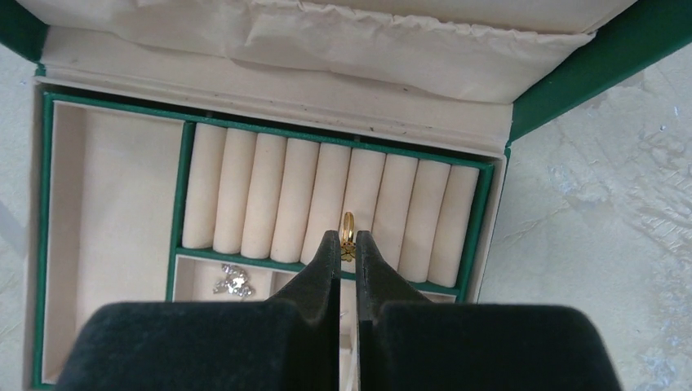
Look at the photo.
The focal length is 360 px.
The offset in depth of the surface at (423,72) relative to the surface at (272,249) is -3.6cm.
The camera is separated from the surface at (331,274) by 9.5cm.
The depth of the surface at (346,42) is 12.8cm.
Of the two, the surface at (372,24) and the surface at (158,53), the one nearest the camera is the surface at (372,24).
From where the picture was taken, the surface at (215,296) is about 19.5cm away.
